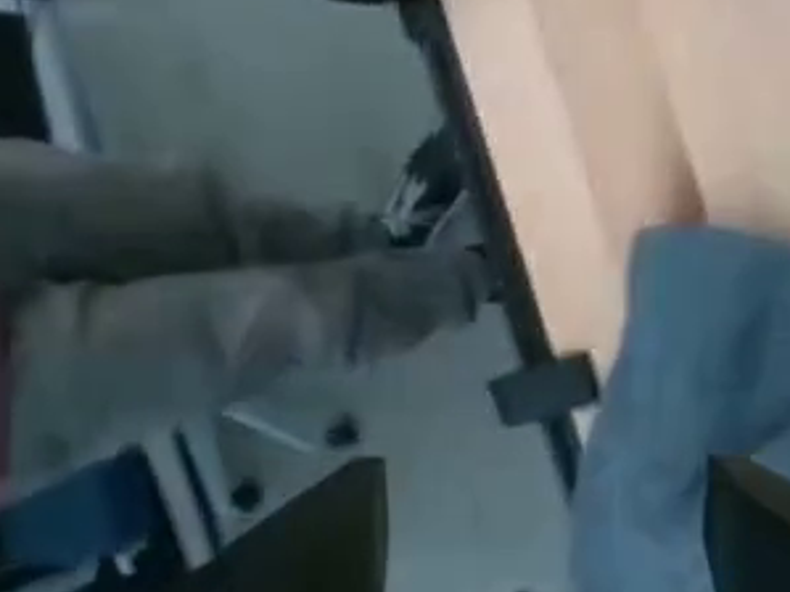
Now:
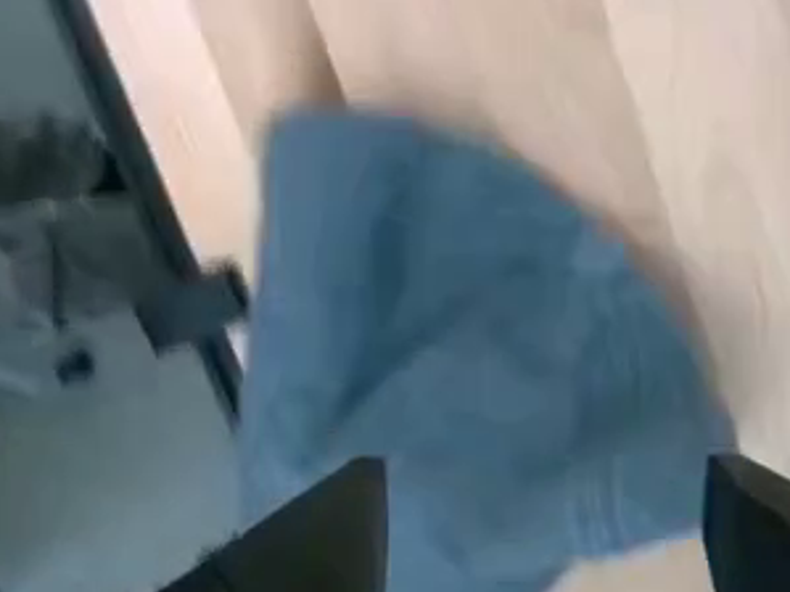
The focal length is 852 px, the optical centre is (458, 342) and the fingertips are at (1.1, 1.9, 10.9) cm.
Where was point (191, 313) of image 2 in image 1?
[541, 395]
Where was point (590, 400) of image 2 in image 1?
out of view
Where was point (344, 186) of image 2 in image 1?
[713, 293]
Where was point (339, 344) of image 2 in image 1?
[696, 429]
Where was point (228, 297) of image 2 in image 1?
[582, 384]
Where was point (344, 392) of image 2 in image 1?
[699, 471]
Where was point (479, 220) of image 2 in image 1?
out of view
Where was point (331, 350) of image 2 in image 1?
[688, 433]
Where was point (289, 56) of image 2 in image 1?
[659, 180]
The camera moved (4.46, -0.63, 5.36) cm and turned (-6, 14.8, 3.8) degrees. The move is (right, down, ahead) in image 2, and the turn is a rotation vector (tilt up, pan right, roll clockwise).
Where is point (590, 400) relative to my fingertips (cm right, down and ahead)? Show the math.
Match in image 1: out of view, so can't triangulate
Estimated depth ≈ 26.0 cm
Right of the camera = (x - centre x) × depth / focal length = (590 - 458) × 26.0 / 852 = 4.0 cm
Down from the camera = (y - centre y) × depth / focal length = (400 - 342) × 26.0 / 852 = 1.8 cm
Offset = (right, down, depth) - fingertips = (4.0, 1.8, 26.0) - (1.1, 1.9, 10.9) = (2.9, -0.1, 15.1) cm
Between the fingers? no
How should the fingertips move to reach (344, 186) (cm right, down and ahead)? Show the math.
Match in image 1: (713, 293)
Lens distortion: small
With the camera's turn undone = (713, 293) rotated by (6, -14.8, -3.8) degrees = (481, 197)
Parallax in x = 481 - 344 = 137 px
Pixels from centre = 481 - 458 = 23 px
Depth = (focal length × move right - pixels from centre × move ahead) / parallax = (852 × 4.46 - 23 × 5.36) / 137 = (3799.92 - 123.28) / 137 = 3676.64 / 137 = 26.8 cm
Right of the camera = (x - centre x) × depth / focal length = (344 - 458) × 26.8 / 852 = -3.6 cm
Down from the camera = (y - centre y) × depth / focal length = (186 - 342) × 26.8 / 852 = -4.9 cm
Offset = (right, down, depth) - fingertips = (-3.6, -4.9, 26.8) - (1.1, 1.9, 10.9) = (-4.7, -6.8, 15.9) cm
Between the fingers? no
